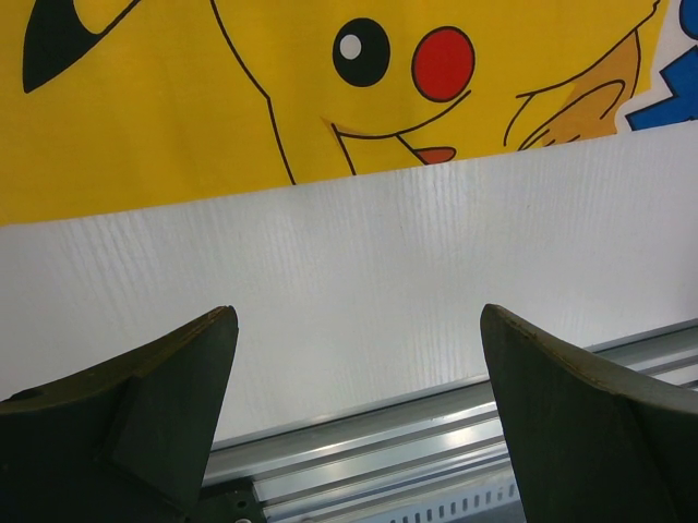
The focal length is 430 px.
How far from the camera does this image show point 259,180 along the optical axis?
21.5cm

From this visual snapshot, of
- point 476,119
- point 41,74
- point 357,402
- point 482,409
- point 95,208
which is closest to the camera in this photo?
point 41,74

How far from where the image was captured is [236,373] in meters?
0.263

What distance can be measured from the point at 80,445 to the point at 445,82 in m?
0.210

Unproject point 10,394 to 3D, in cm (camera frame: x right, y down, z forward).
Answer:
(-19.3, 7.4, 23.6)

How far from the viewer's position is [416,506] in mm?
349

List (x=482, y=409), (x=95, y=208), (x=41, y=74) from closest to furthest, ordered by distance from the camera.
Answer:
(x=41, y=74), (x=95, y=208), (x=482, y=409)

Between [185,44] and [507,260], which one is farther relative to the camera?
[507,260]

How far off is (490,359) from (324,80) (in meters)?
0.146

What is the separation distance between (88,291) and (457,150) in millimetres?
209

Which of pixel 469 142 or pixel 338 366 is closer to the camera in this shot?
pixel 469 142

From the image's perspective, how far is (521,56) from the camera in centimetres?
21.6

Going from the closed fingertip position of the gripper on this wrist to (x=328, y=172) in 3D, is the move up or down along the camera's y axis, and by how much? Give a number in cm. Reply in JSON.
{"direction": "up", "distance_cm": 6.6}

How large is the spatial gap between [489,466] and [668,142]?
271 mm

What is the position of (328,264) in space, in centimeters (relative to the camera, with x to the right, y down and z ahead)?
(-1.5, 0.1, 24.5)

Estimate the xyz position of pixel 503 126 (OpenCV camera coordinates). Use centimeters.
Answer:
(8.1, -7.4, 23.0)

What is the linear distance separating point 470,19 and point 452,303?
161 millimetres

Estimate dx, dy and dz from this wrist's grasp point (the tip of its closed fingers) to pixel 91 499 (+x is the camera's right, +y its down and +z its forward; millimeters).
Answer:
(-46, 22, -77)

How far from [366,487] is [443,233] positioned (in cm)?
21.1

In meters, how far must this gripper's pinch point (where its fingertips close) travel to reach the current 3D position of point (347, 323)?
0.117

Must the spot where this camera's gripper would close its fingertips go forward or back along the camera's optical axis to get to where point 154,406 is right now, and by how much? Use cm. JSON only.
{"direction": "back", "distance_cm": 5.8}

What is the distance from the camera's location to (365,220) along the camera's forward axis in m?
0.238

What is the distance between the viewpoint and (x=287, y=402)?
0.924 ft

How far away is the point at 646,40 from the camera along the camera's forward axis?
226mm

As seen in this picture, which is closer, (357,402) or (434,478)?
(357,402)

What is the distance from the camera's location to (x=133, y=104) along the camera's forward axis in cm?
18.9

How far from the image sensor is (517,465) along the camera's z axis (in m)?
0.116
